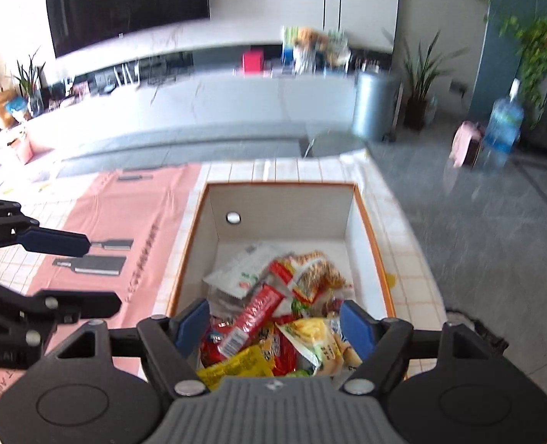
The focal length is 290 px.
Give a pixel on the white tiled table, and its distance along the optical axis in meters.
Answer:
[407,254], 0.456 meters

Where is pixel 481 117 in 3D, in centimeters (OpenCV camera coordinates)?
(174.4, -91.1, 184.9)

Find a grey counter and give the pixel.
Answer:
[222,96]

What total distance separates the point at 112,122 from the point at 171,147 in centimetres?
56.9

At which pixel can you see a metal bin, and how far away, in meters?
(376, 108), 1.479 meters

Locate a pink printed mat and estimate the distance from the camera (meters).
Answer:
[126,227], 0.505 meters

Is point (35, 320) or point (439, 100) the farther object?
point (439, 100)

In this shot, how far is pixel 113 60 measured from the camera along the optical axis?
5.255ft

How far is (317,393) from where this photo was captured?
0.052m

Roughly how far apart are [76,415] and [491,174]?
2031 mm

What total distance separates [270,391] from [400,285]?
0.413 m

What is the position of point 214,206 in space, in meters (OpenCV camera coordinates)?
(-0.088, -0.024, 0.426)

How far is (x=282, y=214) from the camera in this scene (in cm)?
43.6

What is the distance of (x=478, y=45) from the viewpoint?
145.1 centimetres

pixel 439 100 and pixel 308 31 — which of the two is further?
pixel 439 100

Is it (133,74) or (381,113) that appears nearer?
(381,113)

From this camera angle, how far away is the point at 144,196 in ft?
1.879

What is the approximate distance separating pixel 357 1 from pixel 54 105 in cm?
231.2

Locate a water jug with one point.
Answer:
(505, 123)

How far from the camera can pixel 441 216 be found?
1.147 m

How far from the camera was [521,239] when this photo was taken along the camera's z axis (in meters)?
1.030

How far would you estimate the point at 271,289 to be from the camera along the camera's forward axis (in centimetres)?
34.1
